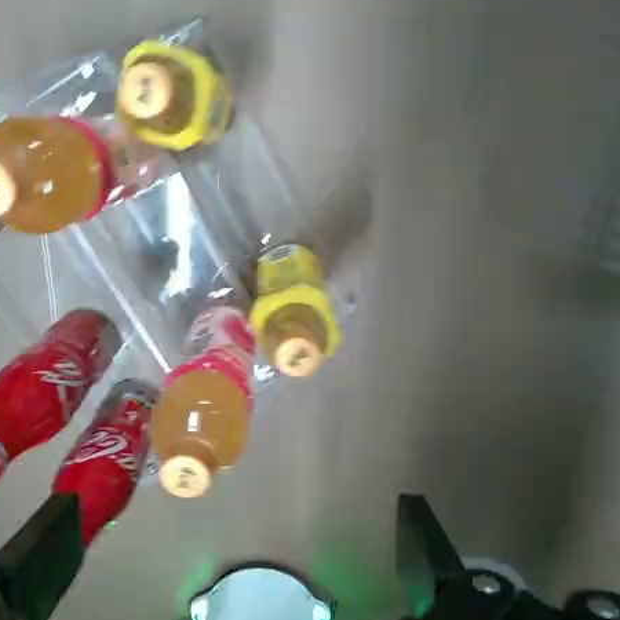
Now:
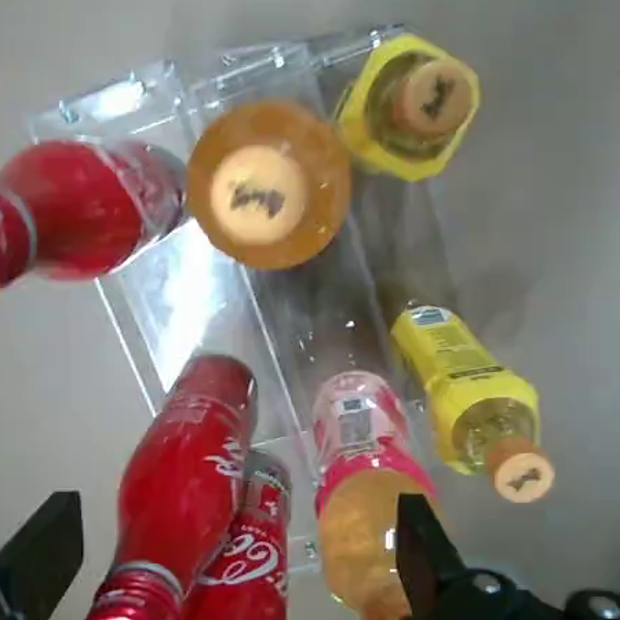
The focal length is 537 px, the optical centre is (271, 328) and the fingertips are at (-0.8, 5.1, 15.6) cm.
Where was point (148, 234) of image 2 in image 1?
out of view
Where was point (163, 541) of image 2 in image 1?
out of view
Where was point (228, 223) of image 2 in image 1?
out of view
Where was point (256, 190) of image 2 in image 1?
out of view
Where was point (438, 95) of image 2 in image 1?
[145, 88]
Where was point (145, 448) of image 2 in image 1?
out of view
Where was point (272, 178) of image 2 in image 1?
out of view
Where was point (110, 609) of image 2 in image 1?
out of view
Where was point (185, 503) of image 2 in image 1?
[17, 400]
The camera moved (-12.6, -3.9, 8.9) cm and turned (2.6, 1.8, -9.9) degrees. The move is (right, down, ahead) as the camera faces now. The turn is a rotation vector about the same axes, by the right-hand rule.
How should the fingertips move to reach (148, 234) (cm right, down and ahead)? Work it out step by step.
In image 1: out of view, so can't triangulate
Depth by eye ≈ 21.2 cm
Right of the camera = (x - centre x) × depth / focal length = (148 - 271) × 21.2 / 537 = -4.9 cm
Down from the camera = (y - centre y) × depth / focal length = (234 - 328) × 21.2 / 537 = -3.7 cm
Offset = (right, down, depth) - fingertips = (-4.9, -3.7, 21.2) - (-0.8, 5.1, 15.6) = (-4.1, -8.8, 5.6) cm
Would the fingertips close on that exact spot? no
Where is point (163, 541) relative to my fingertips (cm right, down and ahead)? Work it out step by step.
In image 1: out of view, so can't triangulate
Depth by eye ≈ 18.9 cm
Right of the camera = (x - centre x) × depth / focal length = (163 - 271) × 18.9 / 537 = -3.8 cm
Down from the camera = (y - centre y) × depth / focal length = (541 - 328) × 18.9 / 537 = 7.5 cm
Offset = (right, down, depth) - fingertips = (-3.8, 7.5, 18.9) - (-0.8, 5.1, 15.6) = (-3.0, 2.4, 3.3) cm
Would the fingertips close on that exact spot? no
